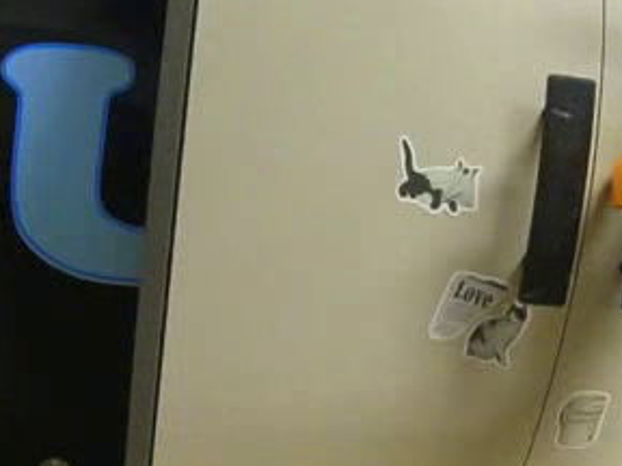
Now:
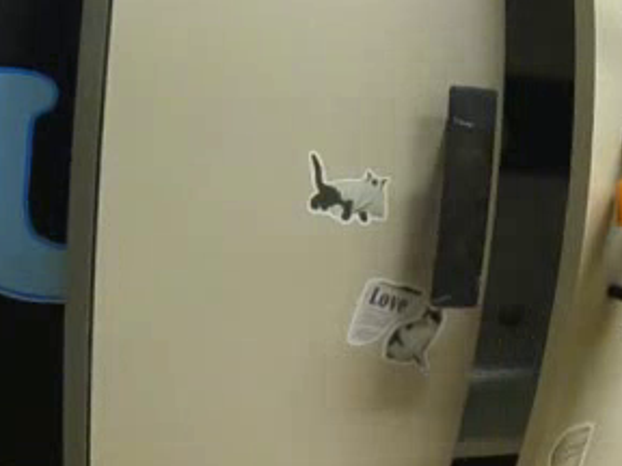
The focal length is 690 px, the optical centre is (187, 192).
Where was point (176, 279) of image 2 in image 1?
[255, 264]
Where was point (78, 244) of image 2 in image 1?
[156, 226]
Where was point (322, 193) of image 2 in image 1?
[411, 180]
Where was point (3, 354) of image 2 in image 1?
[74, 336]
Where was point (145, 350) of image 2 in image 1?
[219, 337]
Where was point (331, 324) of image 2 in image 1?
[413, 317]
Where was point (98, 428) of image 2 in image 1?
[164, 415]
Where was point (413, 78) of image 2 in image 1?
[508, 66]
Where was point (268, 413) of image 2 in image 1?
[340, 406]
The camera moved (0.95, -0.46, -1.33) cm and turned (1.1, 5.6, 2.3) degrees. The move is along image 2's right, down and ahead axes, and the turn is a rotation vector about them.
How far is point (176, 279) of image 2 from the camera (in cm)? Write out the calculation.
In image 1: (255, 264)
Lens distortion: too large to triangulate
Depth ≈ 42.8 cm
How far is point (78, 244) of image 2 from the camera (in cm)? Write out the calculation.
In image 1: (156, 226)
Lens distortion: too large to triangulate
Depth ≈ 43.0 cm
